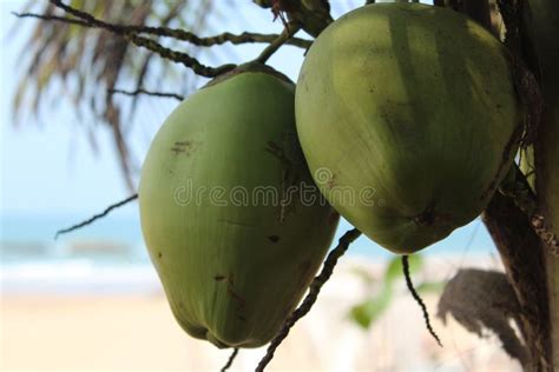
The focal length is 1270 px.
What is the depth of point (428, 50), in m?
0.99
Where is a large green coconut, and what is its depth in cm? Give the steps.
Location: (234, 210)
Edges: (234, 71), (236, 346)
Size in pixels = √((236 − 234)² + (346 − 71)²) = 275 px
Actual size ≈ 24.0 cm
Depth = focal length × actual size / size in pixels = 1270 × 24.0 / 275 = 110.8 cm
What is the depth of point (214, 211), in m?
1.08
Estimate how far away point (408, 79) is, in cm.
97.1
